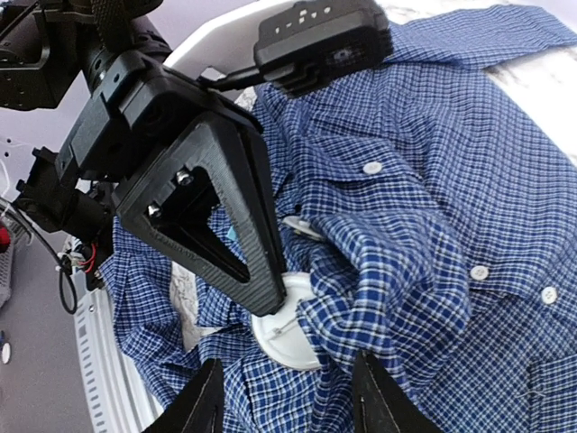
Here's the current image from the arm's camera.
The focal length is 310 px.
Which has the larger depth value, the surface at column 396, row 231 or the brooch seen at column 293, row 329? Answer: The surface at column 396, row 231.
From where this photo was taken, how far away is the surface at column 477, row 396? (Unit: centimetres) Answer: 16.3 cm.
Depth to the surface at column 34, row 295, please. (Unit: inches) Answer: 16.6 in.
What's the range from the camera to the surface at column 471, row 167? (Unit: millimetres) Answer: 228 mm.
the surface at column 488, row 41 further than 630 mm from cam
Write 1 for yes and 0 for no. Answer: 0
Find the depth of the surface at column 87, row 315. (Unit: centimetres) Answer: 34.3 cm.
